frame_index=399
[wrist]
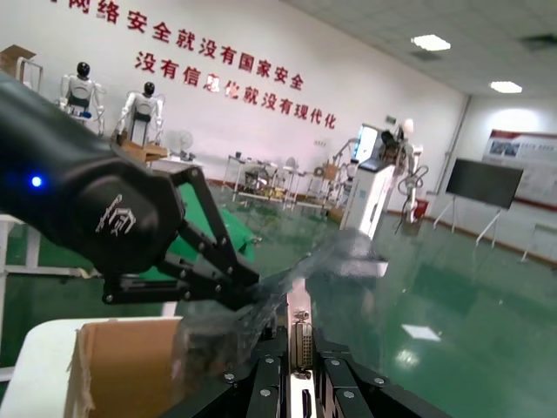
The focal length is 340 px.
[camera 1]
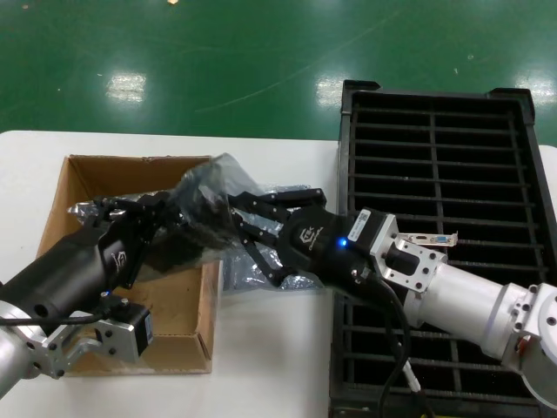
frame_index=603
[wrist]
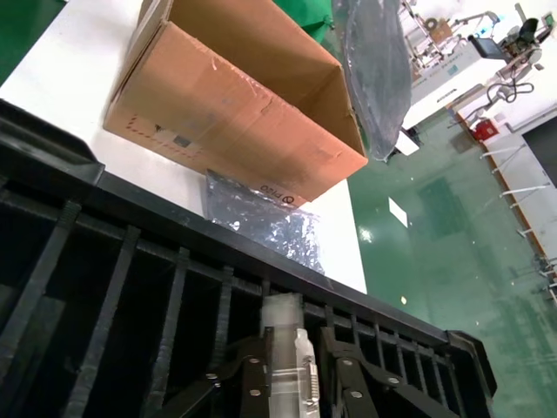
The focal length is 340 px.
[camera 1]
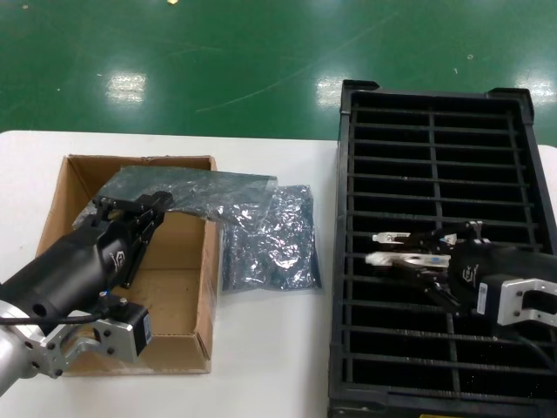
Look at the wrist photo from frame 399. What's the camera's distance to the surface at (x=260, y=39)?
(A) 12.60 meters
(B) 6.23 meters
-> B
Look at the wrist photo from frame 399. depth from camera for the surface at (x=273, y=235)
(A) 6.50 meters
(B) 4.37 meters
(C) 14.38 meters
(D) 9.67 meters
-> B
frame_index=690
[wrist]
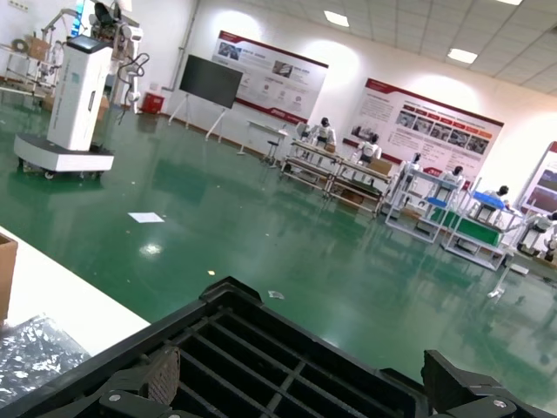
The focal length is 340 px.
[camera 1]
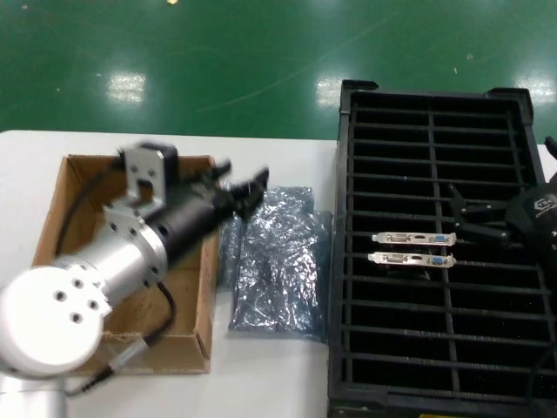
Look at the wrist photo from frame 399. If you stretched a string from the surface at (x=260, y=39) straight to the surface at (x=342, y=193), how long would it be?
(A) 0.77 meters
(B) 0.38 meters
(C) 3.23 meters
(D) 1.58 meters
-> C
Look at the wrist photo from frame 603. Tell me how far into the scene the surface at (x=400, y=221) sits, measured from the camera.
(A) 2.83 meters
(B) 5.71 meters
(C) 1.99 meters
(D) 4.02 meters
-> A
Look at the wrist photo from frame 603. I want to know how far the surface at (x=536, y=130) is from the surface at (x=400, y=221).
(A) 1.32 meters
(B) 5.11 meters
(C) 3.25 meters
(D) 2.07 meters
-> B
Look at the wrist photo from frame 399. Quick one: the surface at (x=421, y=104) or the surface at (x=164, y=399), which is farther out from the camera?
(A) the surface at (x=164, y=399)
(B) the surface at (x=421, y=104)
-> B
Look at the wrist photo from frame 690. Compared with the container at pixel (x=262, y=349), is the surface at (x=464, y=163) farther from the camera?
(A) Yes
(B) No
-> A
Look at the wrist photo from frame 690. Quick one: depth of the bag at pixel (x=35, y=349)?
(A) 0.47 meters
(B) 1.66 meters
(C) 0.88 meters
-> A
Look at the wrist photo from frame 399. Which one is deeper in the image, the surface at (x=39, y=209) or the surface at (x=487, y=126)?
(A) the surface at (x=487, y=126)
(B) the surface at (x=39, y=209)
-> A
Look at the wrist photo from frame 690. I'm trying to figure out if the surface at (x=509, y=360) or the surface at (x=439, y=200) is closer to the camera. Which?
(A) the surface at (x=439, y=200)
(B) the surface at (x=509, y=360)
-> B
